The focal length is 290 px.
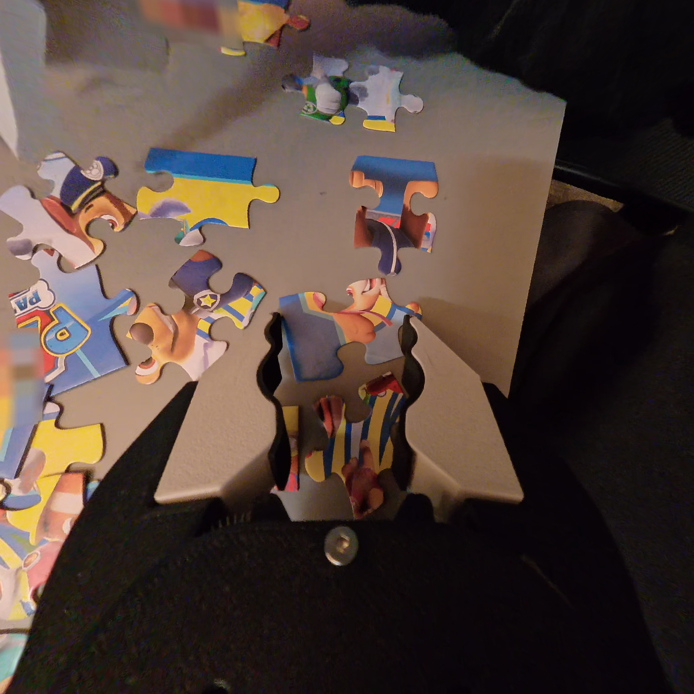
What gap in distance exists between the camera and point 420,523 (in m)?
0.05

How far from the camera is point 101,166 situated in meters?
0.16

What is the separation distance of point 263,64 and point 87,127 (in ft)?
0.35

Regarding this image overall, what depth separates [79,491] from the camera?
0.13 meters

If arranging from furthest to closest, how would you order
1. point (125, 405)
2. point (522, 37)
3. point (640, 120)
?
point (640, 120)
point (522, 37)
point (125, 405)

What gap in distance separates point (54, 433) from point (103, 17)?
0.802ft

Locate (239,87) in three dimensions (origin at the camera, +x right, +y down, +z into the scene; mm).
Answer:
(-64, -156, 175)

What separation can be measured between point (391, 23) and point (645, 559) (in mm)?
319

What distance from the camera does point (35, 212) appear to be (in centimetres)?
15.4

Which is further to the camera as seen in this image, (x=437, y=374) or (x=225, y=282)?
(x=225, y=282)

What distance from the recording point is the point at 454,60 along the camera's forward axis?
18.6 cm

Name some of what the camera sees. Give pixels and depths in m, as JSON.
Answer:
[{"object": "grey table", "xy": [480, 195], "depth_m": 0.171}]

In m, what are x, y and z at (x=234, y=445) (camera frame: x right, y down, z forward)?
(-0.028, 0.024, 0.072)

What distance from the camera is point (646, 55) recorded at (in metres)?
0.16

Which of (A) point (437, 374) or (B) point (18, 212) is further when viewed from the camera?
(B) point (18, 212)

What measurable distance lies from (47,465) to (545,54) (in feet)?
1.10

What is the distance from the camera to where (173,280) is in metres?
0.15

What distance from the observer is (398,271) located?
161 mm
